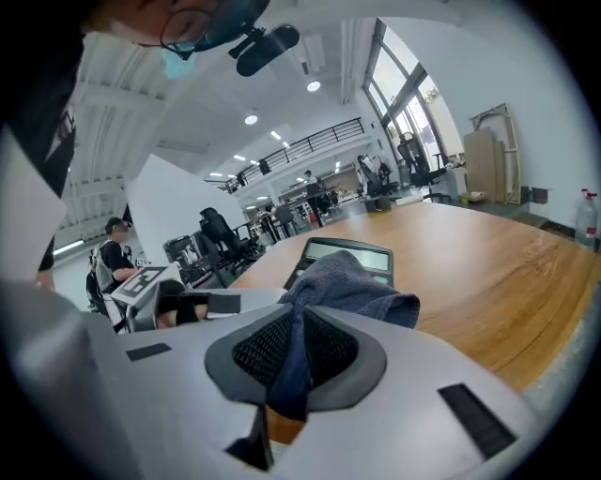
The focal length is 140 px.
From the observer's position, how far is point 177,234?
7.965ft

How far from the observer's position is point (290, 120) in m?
5.374

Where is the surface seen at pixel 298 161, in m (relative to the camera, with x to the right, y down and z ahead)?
(-0.108, -3.384, 5.882)

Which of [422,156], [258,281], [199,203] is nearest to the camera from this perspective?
[258,281]

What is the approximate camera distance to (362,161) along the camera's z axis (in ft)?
9.153

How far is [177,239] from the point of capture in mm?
2272

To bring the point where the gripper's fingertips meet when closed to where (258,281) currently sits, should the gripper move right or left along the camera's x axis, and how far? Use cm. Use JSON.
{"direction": "left", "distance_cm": 15.1}

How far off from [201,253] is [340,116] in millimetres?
7636

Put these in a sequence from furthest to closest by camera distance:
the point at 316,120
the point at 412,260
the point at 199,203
the point at 316,120 → the point at 199,203 → the point at 412,260

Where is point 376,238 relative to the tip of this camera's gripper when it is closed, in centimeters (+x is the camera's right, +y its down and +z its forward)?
(28.0, -4.8, 37.0)

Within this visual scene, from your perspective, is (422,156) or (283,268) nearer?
(283,268)

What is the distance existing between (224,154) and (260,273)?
26.472 ft

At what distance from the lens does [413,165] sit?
1.720 m

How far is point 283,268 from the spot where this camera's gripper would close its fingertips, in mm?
449

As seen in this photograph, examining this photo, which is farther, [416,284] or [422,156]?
[422,156]

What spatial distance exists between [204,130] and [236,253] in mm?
6321

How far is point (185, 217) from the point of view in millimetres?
2832

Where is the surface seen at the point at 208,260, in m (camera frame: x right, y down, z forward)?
(-1.049, 0.262, 1.427)

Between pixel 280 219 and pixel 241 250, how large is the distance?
1.281 meters

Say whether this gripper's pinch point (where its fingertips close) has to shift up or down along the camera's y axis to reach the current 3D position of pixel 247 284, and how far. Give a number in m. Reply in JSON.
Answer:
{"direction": "down", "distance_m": 0.132}

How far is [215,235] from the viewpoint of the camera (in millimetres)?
1920

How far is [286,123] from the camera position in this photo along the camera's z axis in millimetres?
5461

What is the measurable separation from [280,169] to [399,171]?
488.2cm

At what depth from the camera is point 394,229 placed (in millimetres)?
479

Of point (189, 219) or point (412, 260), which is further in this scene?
point (189, 219)

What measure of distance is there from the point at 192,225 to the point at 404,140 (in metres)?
4.658

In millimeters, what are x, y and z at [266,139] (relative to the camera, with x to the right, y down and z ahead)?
(-1665, -4765, 5959)
